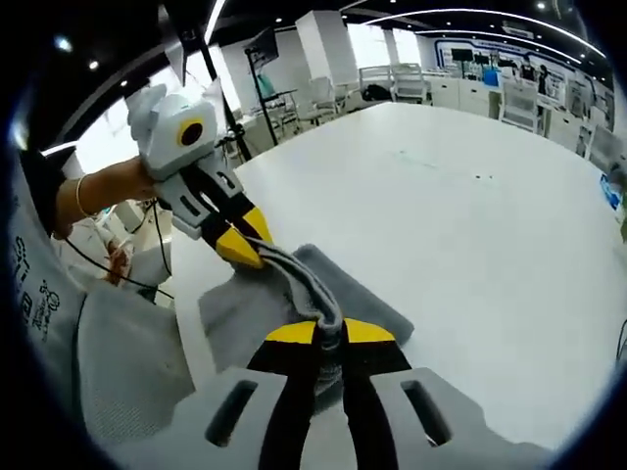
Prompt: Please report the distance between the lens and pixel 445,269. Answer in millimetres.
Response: 223 millimetres

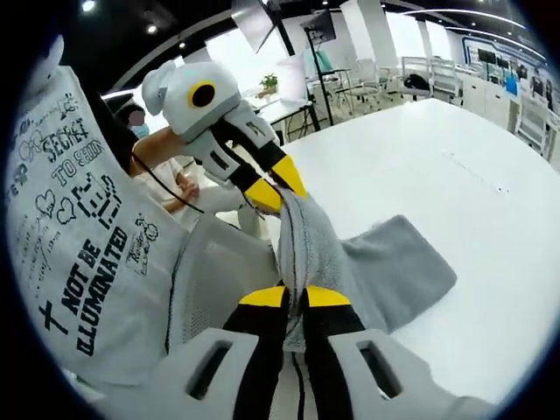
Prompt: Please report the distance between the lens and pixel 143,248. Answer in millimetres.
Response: 174 millimetres

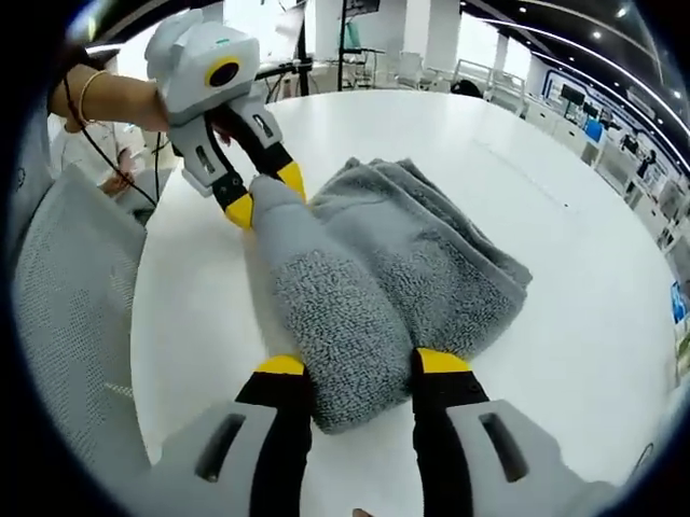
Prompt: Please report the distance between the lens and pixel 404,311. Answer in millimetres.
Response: 118 millimetres

